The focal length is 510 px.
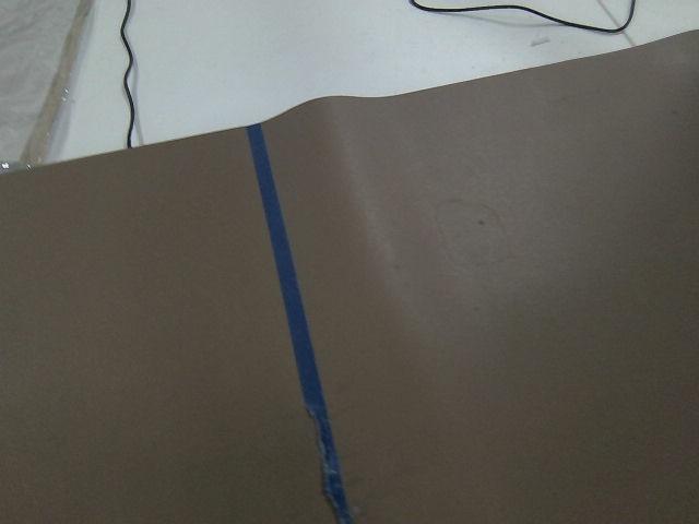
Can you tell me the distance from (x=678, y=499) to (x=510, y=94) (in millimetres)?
284

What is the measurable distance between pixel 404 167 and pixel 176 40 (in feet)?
1.035

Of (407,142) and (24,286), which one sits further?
(407,142)

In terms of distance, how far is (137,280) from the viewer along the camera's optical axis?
28.7 cm

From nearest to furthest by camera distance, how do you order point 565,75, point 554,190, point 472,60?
point 554,190 < point 565,75 < point 472,60

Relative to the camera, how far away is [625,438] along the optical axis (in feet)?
0.904

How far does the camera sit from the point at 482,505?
25.3 centimetres

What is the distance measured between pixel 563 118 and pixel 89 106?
0.403 m

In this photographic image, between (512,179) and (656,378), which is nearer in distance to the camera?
(656,378)

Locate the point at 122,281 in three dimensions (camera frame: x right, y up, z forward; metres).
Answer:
(-0.128, -0.009, 0.286)

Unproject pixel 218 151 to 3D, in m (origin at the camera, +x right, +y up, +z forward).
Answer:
(-0.086, 0.074, 0.332)

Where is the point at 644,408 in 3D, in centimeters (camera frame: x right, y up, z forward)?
(16.5, -8.1, 28.4)

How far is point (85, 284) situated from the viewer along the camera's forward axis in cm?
28.3

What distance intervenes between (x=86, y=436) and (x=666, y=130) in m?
0.434

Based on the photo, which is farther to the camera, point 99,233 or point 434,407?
point 99,233

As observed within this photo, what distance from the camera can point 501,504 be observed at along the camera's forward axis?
25.5 cm

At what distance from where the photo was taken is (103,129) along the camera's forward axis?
1.448ft

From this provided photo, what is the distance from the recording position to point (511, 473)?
262 millimetres

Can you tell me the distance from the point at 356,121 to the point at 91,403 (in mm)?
240

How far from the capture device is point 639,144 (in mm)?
374

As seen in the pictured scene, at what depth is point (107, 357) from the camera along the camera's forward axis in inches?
10.47

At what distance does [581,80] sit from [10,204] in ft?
1.347

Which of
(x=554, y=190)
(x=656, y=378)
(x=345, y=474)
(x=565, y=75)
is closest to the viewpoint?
(x=345, y=474)
